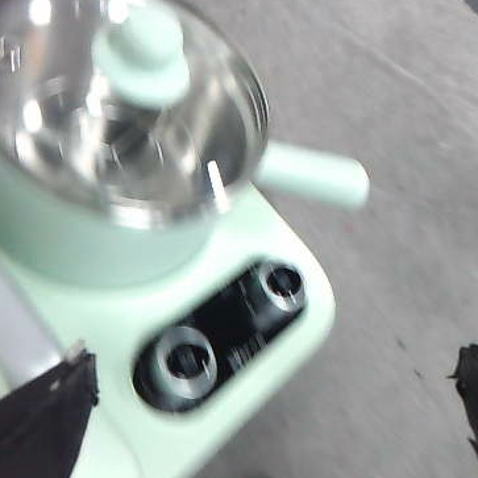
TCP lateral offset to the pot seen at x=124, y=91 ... Left: 76 millimeters.
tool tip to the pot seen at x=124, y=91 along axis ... 190 millimeters.
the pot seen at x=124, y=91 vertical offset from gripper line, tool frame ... Up: 29 millimeters.
